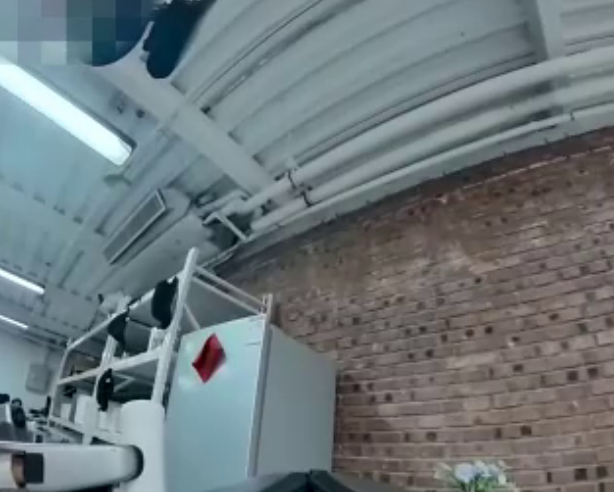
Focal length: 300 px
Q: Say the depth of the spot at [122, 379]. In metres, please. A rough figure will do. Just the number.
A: 1.7
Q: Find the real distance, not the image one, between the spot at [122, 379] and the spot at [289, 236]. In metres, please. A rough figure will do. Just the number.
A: 1.6
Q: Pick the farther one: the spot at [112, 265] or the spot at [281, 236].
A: spot at [112, 265]
